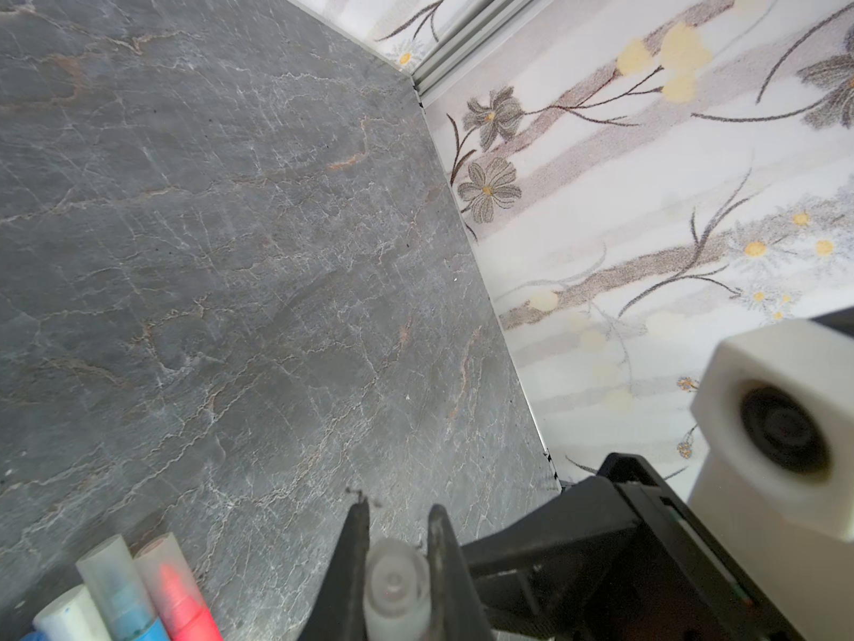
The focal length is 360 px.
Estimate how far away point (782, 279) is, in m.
0.446
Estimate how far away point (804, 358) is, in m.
0.070
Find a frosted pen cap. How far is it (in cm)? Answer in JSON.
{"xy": [395, 591], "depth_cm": 6.5}
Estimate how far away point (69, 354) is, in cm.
15.6
